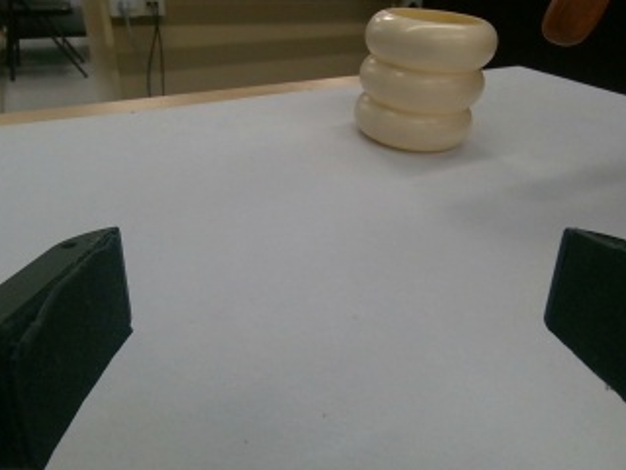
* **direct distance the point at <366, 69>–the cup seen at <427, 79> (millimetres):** 53
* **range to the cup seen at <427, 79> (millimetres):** 330
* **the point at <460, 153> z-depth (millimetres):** 372
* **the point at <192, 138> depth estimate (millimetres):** 356
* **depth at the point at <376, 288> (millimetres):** 219
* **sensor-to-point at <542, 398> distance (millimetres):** 173
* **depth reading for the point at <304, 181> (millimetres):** 308
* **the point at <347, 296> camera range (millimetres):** 211
